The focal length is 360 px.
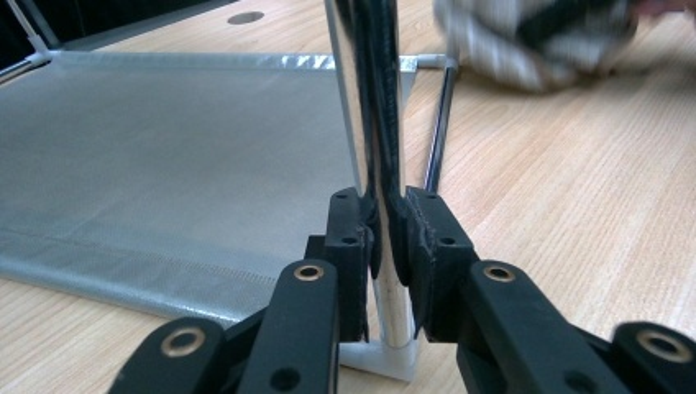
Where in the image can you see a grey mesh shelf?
(166, 148)

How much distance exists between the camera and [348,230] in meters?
0.083

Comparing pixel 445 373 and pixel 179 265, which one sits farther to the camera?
pixel 179 265

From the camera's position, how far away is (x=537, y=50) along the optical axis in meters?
0.258

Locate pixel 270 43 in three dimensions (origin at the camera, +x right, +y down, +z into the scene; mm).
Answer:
(-89, -174, 400)

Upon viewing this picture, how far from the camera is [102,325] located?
0.530 ft

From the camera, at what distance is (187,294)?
16.6cm

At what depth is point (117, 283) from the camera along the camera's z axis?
0.175 m

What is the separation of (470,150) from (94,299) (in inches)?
8.81

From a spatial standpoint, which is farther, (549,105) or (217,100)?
(217,100)

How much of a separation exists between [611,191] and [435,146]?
0.324 ft

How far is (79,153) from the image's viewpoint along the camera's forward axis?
0.877 ft

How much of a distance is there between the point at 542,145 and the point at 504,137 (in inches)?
0.91

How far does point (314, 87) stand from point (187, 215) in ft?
0.530

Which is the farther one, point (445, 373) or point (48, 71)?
point (48, 71)

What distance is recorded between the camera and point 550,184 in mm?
199

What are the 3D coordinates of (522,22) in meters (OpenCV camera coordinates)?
(0.124, -0.125, 0.253)

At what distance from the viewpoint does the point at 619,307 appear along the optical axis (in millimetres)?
144
